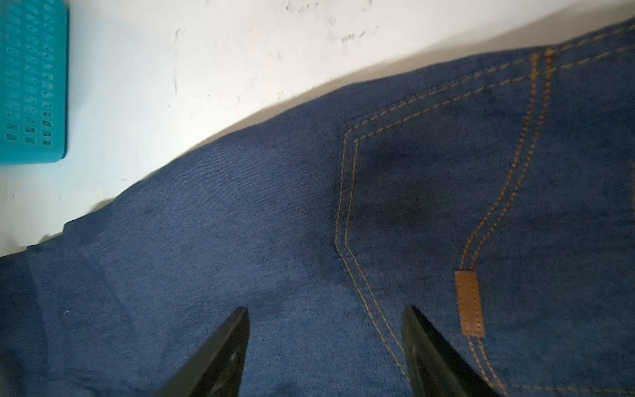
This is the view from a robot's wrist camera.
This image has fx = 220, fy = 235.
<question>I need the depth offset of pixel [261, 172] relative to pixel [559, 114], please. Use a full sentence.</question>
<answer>The depth offset of pixel [261, 172] relative to pixel [559, 114] is 4.8 centimeters.</answer>
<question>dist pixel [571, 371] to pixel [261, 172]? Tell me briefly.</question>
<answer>The distance separating pixel [571, 371] and pixel [261, 172] is roughly 17.9 centimeters.</answer>
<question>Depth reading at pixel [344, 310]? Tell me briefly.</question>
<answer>The distance between the lens and pixel [344, 310] is 13.5 centimeters.</answer>
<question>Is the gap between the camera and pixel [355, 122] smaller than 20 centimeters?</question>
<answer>yes</answer>
